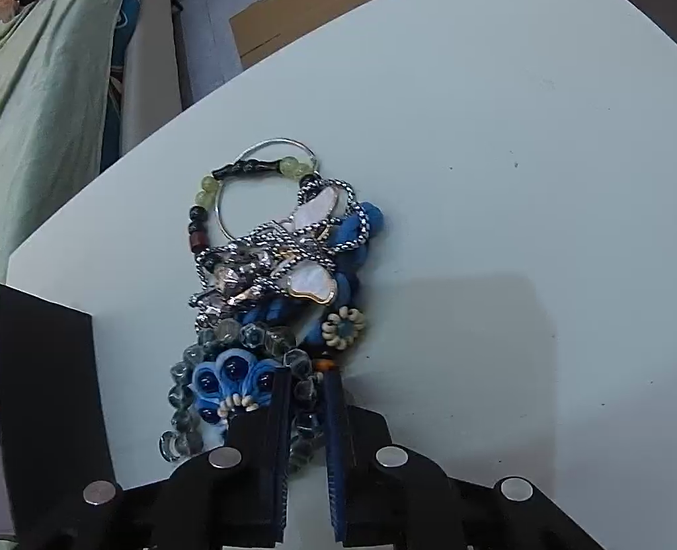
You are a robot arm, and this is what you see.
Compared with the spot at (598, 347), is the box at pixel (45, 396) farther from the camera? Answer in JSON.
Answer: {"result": true}
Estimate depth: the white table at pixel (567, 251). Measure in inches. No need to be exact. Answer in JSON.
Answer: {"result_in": 5}
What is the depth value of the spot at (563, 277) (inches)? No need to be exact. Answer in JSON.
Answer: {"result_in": 4}
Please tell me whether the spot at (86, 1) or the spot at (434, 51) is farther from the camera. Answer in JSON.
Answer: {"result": "spot at (86, 1)"}
